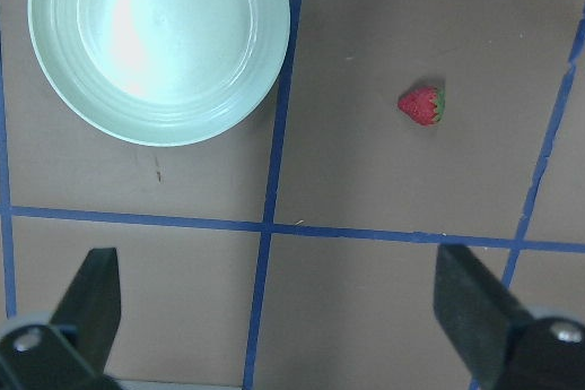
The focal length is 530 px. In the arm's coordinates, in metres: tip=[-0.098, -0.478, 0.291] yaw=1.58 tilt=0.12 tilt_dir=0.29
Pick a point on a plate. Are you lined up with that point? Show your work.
Plate: at (159, 5)
Spot straight below the gripper: (248, 67)
Error right in the image ≈ -0.070 m
Error up in the image ≈ 0.051 m
Image right, in the arm's axes = (cos(yaw), sin(yaw)) = (cos(1.58), sin(1.58)) = (-0.009, 1.000)
Image up, in the arm's axes = (-sin(yaw), cos(yaw)) = (-1.000, -0.009)
Move = error right * image right + error up * image up = -0.070 * (-0.009, 1.000) + 0.051 * (-1.000, -0.009) = (-0.050, -0.070) m
Target = tip + move = (-0.098, -0.478) + (-0.050, -0.070) = (-0.148, -0.548) m
Distance to move = sqrt((-0.050)^2 + (-0.070)^2) = 0.086 m
Lined up (within 0.02 m)? 0.086 >= 0.02, so no
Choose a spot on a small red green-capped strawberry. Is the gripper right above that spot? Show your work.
Small red green-capped strawberry: at (424, 104)
Spot straight below the gripper: (248, 67)
Error right in the image ≈ 0.141 m
Error up in the image ≈ -0.031 m
Image right, in the arm's axes = (cos(yaw), sin(yaw)) = (cos(1.58), sin(1.58)) = (-0.009, 1.000)
Image up, in the arm's axes = (-sin(yaw), cos(yaw)) = (-1.000, -0.009)
Move = error right * image right + error up * image up = 0.141 * (-0.009, 1.000) + (-0.031) * (-1.000, -0.009) = (0.030, 0.141) m
Target = tip + move = (-0.098, -0.478) + (0.030, 0.141) = (-0.068, -0.337) m
Distance to move = sqrt(0.030^2 + 0.141^2) = 0.144 m
Lined up (within 0.02 m)? 0.144 >= 0.02, so no
